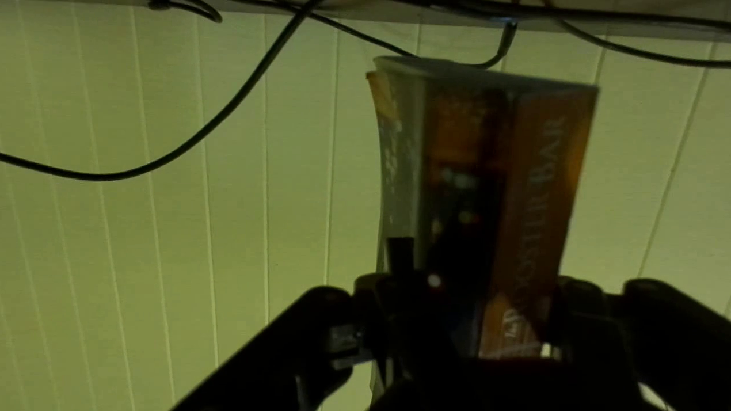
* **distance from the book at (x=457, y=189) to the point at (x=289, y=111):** 37.5 centimetres
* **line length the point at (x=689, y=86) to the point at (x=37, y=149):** 76.2 centimetres
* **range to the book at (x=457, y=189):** 11.9 centimetres
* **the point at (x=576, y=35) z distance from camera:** 36.1 centimetres
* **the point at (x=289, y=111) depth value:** 46.5 centimetres
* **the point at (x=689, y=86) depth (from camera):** 35.8 centimetres
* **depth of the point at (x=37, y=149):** 58.5 centimetres
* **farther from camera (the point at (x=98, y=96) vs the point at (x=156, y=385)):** The point at (x=156, y=385)
